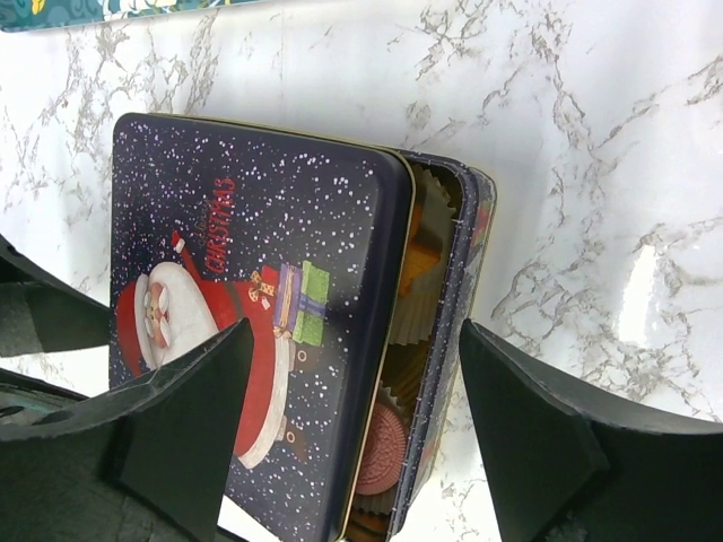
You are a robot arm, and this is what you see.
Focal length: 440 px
[request] In this image, should the gripper shift left or right to widen the gap between itself and the Santa lid at x=133, y=339?
[reply] Right
[request] To get to the Santa lid at x=133, y=339, does the teal flowered tray at x=53, y=16 need to travel up or down in the frame?
[reply] Down
[request] To avoid the teal flowered tray at x=53, y=16, does the gripper go right or left?
[reply] Right
[request] Moving forward 50 centimetres, would the gripper's fingertips go farther than the teal flowered tray at x=53, y=16? (yes/no)
[reply] Yes
